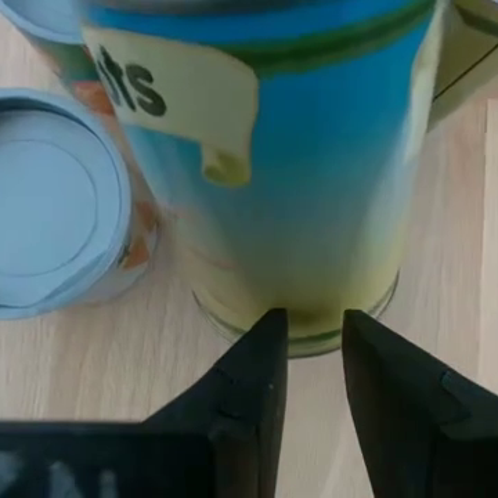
Is the end effector offset to the right relative to the pale-blue-topped can near (269,94)? Write 1 for yes and 0 for no. 1
Given that the pale yellow label near (183,89) won't move, must the pale-blue-topped can near (269,94) go left or right to reach it? left
which vertical way in the frame should the gripper move to line up with the pale-blue-topped can near (269,94)? up
